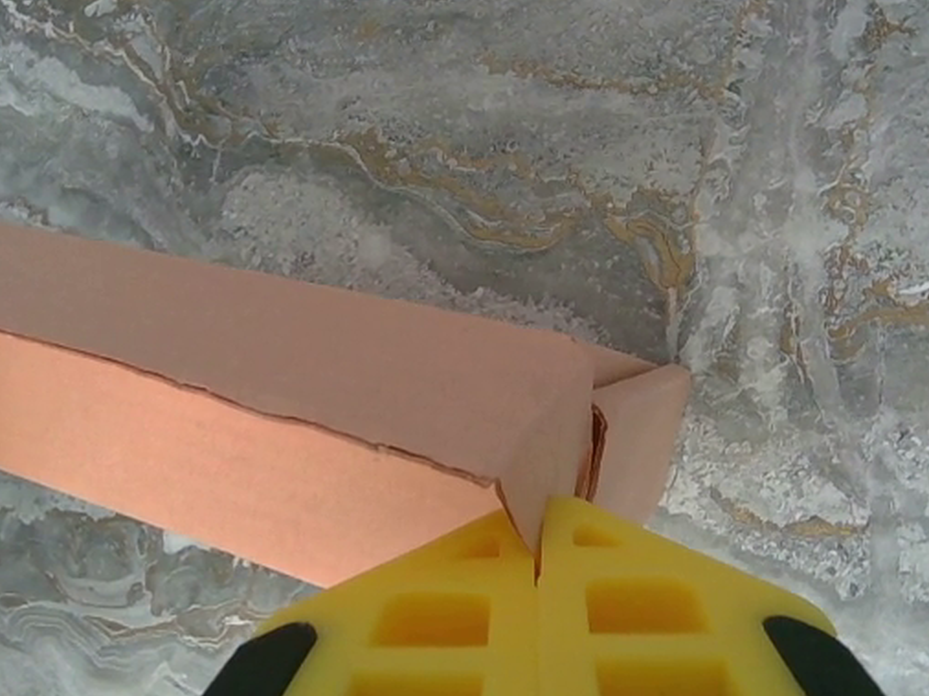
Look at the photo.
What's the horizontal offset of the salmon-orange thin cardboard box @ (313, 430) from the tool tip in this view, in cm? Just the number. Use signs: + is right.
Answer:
-3.2
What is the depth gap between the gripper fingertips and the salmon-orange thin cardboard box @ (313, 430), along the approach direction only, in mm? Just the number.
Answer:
13
